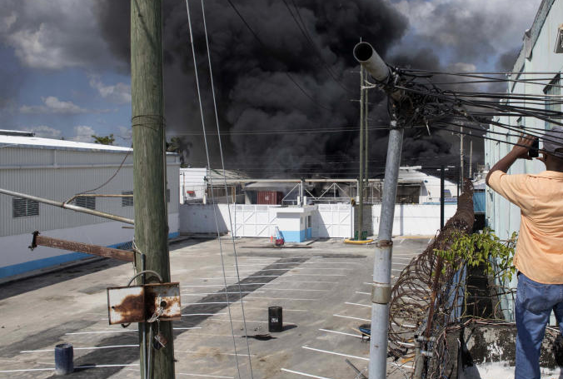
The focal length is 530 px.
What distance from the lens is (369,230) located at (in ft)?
103

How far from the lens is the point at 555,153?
312cm

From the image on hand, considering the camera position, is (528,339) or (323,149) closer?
(528,339)

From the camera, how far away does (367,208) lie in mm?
31633

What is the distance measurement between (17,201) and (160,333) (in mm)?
20202

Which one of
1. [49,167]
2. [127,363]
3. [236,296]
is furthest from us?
[49,167]

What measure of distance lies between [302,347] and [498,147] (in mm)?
9580

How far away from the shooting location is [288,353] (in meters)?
10.8

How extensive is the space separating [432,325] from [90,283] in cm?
1739

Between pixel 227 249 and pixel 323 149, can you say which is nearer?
pixel 227 249

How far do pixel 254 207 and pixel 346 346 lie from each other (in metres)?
20.7

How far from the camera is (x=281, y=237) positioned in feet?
94.4

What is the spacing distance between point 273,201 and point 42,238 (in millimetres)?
35985

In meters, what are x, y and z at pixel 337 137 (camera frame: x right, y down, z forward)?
(5.61, -5.17, 53.15)

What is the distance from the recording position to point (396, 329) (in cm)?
1118

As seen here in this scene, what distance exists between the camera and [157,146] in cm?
361

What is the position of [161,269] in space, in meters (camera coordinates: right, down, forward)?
(-0.82, 0.55, 3.70)

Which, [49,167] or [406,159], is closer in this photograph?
[49,167]

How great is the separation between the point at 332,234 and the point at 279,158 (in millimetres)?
21324

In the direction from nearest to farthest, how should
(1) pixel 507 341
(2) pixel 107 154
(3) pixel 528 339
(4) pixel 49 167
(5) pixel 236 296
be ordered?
1. (3) pixel 528 339
2. (1) pixel 507 341
3. (5) pixel 236 296
4. (4) pixel 49 167
5. (2) pixel 107 154

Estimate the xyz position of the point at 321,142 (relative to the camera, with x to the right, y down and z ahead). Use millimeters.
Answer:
(3807, -4508, 51264)

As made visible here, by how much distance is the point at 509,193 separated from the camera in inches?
127

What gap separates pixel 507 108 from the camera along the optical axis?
306 cm
